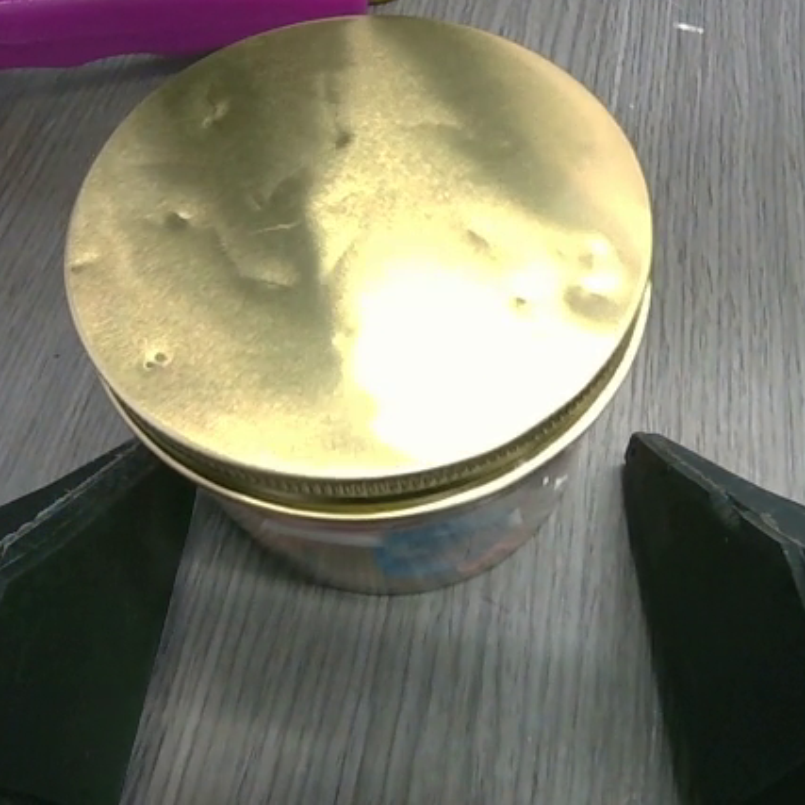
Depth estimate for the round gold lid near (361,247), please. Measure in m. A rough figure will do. 0.10 meters.
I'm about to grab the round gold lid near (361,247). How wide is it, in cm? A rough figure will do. 8 centimeters.
